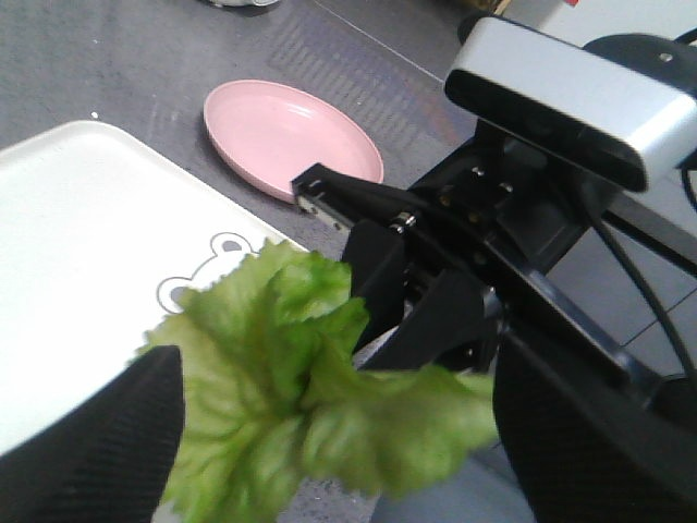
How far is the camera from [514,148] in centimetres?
22.1

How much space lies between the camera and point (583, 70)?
0.16 meters

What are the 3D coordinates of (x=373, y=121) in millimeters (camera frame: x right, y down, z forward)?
(50, -156, 719)

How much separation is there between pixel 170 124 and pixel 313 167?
0.33m

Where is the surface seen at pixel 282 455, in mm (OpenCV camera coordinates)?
(-14, 56, 140)

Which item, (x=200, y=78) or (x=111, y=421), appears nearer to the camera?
(x=111, y=421)

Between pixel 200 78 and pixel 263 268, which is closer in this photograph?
pixel 263 268

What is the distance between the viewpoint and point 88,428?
8.1 cm

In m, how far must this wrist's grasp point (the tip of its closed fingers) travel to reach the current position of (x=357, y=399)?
0.02

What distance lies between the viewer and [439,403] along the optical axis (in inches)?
5.29

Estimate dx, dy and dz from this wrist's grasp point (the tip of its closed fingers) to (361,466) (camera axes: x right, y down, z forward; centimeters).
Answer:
(0.6, 2.5, 1.0)

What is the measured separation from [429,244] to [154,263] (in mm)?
262

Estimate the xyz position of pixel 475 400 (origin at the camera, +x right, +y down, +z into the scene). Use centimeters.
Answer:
(3.4, 4.0, 13.3)

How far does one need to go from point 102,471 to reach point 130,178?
41.5cm

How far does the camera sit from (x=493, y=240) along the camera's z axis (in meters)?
0.20

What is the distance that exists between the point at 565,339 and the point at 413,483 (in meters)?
0.09

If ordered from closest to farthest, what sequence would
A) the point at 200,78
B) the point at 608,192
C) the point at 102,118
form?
the point at 608,192 < the point at 102,118 < the point at 200,78

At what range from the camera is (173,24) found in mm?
688

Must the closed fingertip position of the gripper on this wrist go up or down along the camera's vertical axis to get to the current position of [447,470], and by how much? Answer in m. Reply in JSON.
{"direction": "down", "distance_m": 0.021}

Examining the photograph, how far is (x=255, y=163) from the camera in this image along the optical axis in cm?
53.4

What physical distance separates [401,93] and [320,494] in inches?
24.54

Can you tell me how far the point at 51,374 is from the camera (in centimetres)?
32.1

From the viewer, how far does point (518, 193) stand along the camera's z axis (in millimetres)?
205

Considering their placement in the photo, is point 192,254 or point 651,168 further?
point 192,254

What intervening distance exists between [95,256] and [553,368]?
35.9cm

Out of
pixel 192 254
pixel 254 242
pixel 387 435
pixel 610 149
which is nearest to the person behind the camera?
pixel 387 435

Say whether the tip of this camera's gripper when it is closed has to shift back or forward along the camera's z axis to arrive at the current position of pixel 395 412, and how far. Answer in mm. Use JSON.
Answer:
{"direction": "forward", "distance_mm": 20}
